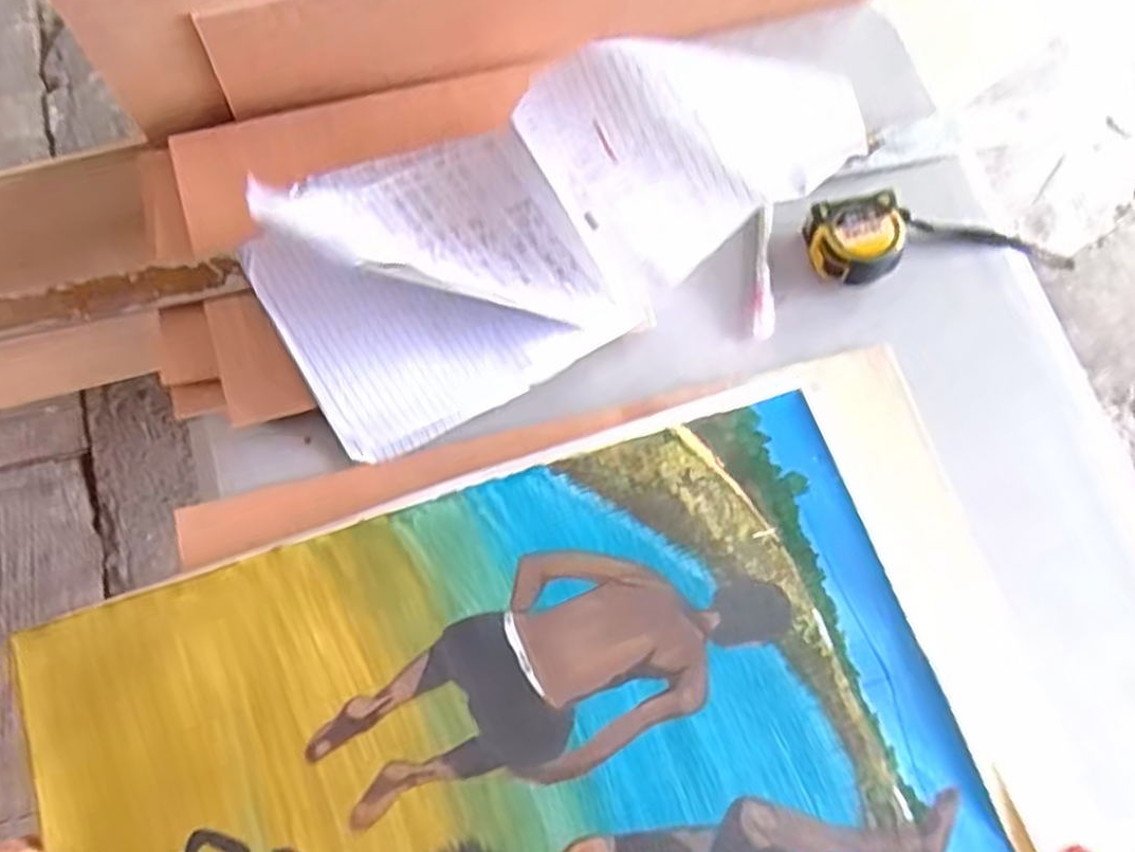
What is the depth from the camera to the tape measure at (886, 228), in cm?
69.3
